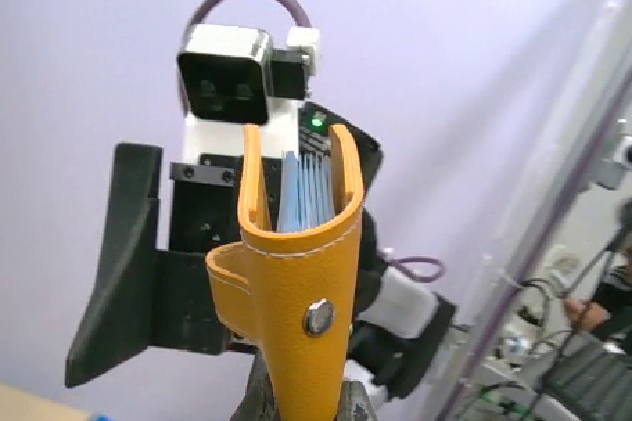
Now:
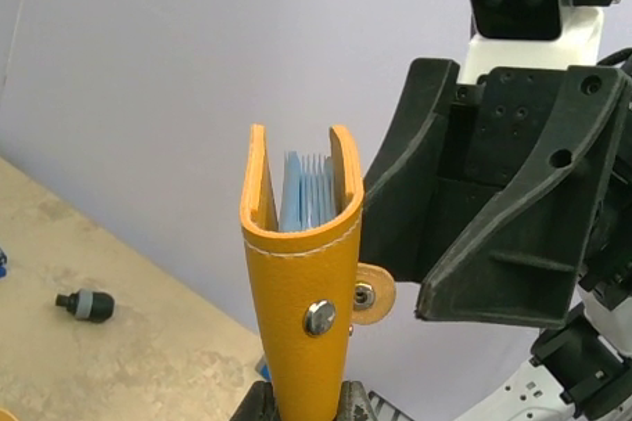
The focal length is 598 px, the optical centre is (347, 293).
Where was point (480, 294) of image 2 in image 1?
moved
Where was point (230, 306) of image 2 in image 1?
[39, 387]
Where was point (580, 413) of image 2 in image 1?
[391, 393]
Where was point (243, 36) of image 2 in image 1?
out of view
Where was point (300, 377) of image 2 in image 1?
moved
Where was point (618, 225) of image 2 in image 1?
hidden
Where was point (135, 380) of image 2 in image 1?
out of view
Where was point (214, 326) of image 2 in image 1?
[23, 410]
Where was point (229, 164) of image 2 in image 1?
[2, 239]
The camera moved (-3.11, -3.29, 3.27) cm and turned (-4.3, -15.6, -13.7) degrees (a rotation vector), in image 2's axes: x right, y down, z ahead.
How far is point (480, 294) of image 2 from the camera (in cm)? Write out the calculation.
In image 1: it moved, so can't triangulate
Depth by eye ≈ 20.8 cm
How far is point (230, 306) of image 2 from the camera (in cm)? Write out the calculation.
In image 1: (39, 387)
Lens distortion: small
Without the rotation = (39, 387) rotated by (4.3, 15.6, 13.7) degrees = (217, 285)
Parallax in y = 285 - 306 = -21 px
Pixels from centre = 285 - 293 = -8 px
Depth = (focal length × move down - pixels from centre × move ahead) / parallax = (598 × (-3.29) - (-8) × 3.27) / (-21) = (-1967.42 - (-26.16)) / (-21) = -1941.26 / (-21) = 92.4 cm
